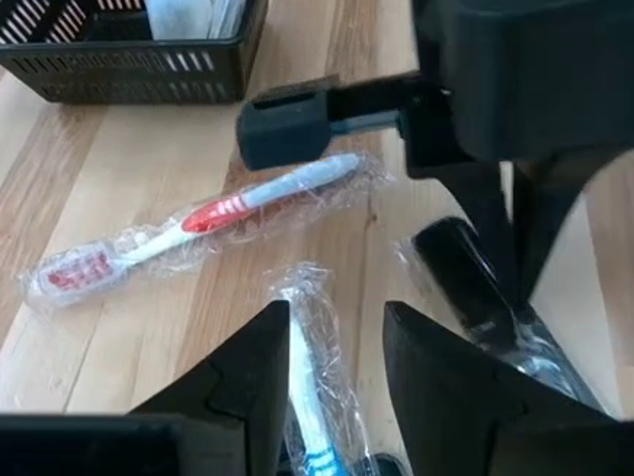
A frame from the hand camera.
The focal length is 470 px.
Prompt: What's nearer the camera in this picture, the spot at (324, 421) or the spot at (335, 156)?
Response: The spot at (324, 421)

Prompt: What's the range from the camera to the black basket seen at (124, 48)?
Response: 231 mm

